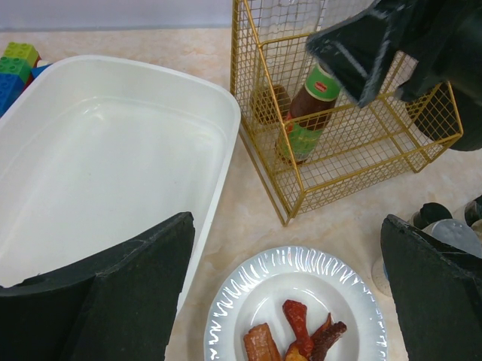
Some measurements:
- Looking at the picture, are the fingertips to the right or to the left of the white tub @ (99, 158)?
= right
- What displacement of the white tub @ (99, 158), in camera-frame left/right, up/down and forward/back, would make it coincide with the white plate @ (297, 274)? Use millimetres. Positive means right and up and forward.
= +283, -149, -60
